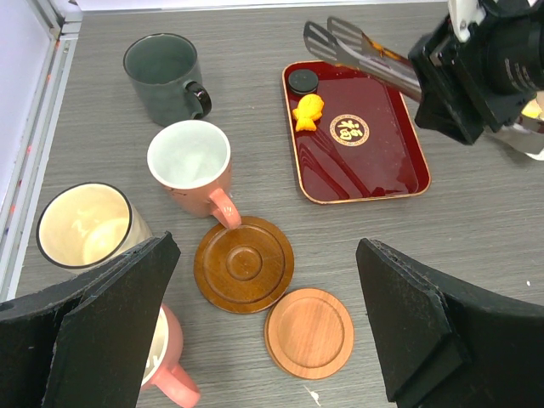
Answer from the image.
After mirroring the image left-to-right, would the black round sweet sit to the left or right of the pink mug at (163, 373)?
left
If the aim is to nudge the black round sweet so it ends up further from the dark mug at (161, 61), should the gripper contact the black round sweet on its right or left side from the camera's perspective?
left
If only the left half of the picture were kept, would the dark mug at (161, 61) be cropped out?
no
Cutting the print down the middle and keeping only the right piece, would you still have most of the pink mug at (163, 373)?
no
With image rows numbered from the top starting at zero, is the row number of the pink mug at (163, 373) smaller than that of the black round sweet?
no
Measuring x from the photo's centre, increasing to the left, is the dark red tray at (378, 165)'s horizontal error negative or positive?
negative
